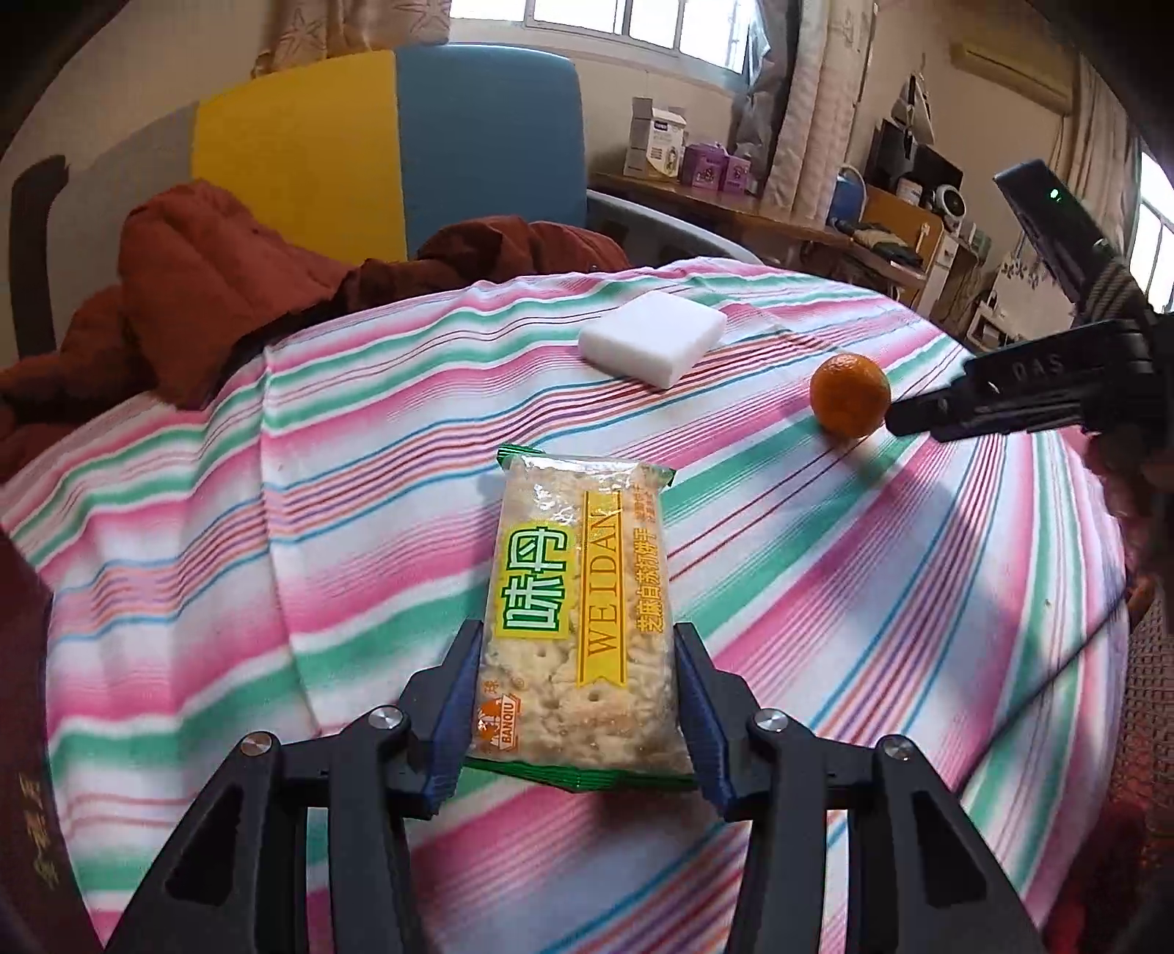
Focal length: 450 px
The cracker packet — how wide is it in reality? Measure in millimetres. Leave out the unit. 47
